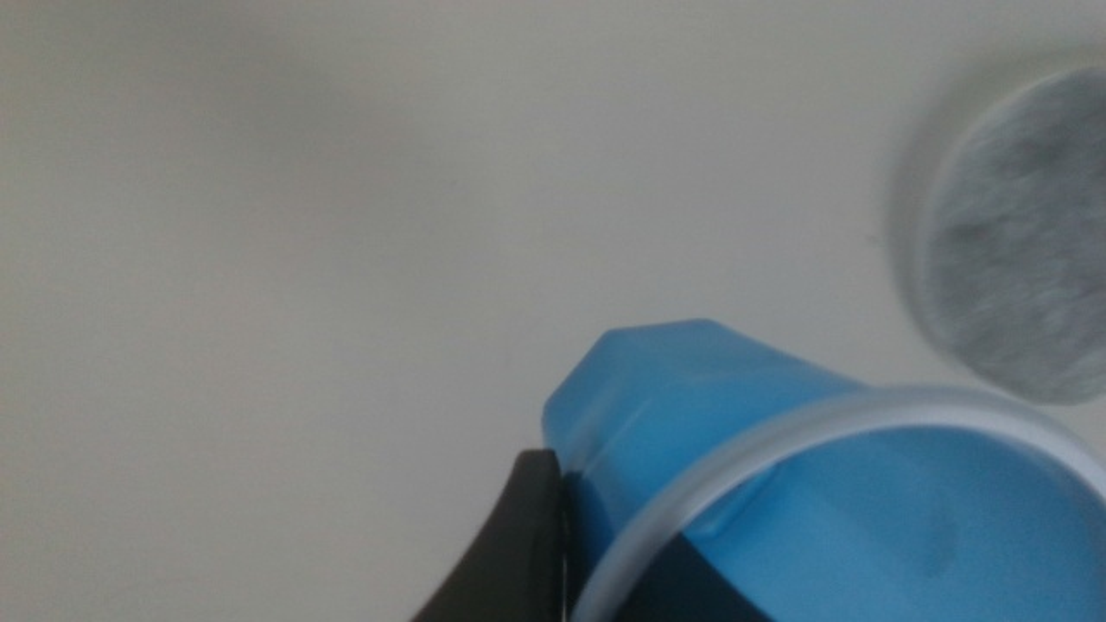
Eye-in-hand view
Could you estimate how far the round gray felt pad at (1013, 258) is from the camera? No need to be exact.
Around 21 cm.

